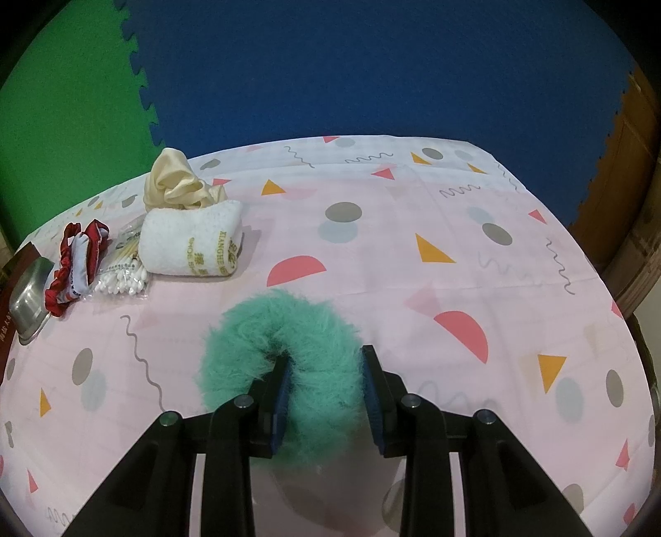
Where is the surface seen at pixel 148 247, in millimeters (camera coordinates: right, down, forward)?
(-131, -28, 153)

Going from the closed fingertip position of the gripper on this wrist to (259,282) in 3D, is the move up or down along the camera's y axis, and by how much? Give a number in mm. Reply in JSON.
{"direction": "up", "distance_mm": 38}

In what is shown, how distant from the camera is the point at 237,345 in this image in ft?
0.37

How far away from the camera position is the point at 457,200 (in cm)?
22.2

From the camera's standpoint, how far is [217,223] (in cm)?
15.9

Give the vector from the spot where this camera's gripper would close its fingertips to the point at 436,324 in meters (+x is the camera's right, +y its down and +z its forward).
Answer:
(0.062, -0.015, 0.006)

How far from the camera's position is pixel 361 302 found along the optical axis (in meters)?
0.15

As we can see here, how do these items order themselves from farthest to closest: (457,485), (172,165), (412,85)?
(412,85) → (172,165) → (457,485)

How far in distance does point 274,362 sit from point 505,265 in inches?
7.08

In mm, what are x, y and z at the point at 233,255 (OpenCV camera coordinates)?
(-64, -21, 167)

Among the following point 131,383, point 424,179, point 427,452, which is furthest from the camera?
point 424,179

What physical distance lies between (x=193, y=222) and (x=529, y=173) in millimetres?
583

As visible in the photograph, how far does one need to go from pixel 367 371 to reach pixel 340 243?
108mm

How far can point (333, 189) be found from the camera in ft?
0.77

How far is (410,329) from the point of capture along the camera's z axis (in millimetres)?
134

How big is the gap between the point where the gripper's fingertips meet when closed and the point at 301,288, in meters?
0.05

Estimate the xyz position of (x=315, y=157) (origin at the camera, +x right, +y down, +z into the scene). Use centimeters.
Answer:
(-1.3, -16.1, 29.1)

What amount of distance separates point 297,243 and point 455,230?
0.13 meters

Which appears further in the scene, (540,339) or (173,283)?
(173,283)

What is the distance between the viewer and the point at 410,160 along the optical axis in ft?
0.94

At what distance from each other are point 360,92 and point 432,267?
29.8cm

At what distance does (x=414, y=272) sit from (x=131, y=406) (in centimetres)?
20.0

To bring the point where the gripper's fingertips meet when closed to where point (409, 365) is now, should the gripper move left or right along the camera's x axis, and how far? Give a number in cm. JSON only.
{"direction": "right", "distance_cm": 4.2}

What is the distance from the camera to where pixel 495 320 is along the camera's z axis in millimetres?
133

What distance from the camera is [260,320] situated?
118 millimetres

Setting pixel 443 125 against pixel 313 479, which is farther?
pixel 443 125

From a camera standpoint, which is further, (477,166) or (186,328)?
(477,166)
